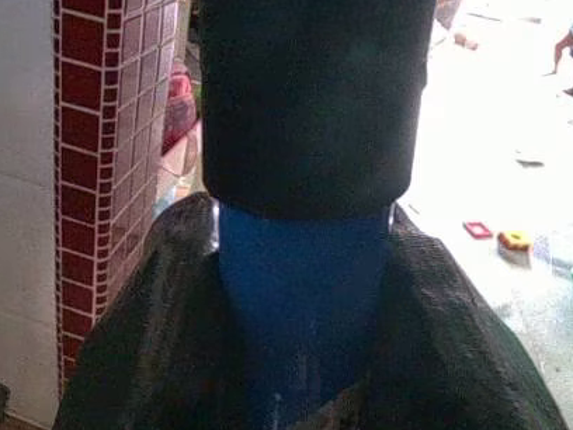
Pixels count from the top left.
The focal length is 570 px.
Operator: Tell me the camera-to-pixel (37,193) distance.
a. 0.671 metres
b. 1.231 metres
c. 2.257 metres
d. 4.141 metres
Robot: a. 0.671 metres
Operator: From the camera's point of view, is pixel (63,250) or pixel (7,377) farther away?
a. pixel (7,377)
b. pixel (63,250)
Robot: a. pixel (7,377)
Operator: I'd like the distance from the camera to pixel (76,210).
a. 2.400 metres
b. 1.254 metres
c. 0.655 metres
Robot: c. 0.655 metres
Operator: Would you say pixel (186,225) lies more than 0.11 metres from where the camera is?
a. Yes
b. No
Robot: b. No
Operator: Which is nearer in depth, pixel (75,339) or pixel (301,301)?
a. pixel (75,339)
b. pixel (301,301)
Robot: b. pixel (301,301)
